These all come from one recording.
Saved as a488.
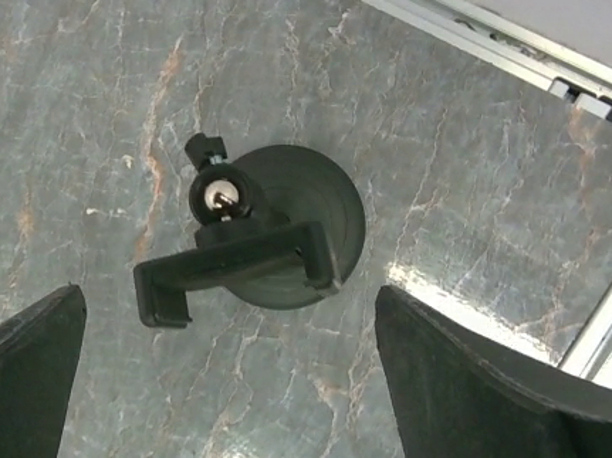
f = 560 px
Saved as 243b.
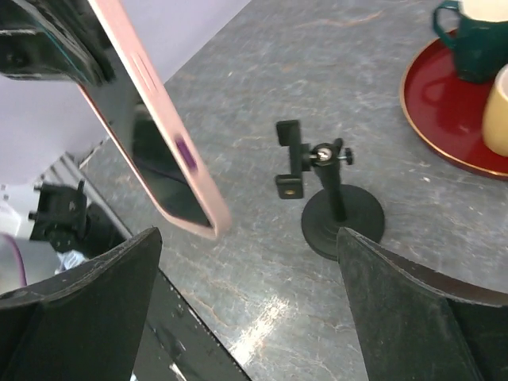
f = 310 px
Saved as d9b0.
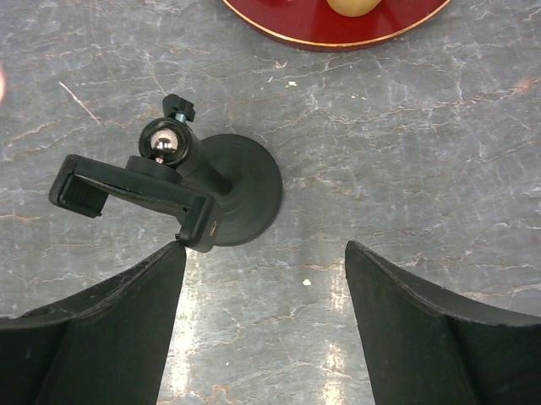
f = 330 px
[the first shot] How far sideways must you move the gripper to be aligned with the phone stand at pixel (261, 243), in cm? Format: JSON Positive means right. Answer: {"right_cm": 1.1}
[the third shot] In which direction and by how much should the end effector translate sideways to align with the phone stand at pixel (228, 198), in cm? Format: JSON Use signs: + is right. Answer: {"right_cm": -3.5}
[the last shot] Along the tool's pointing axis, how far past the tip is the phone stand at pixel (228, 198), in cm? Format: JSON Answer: {"answer_cm": 12.6}
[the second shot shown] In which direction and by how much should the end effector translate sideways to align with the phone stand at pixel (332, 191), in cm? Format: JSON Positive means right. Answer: {"right_cm": 9.2}
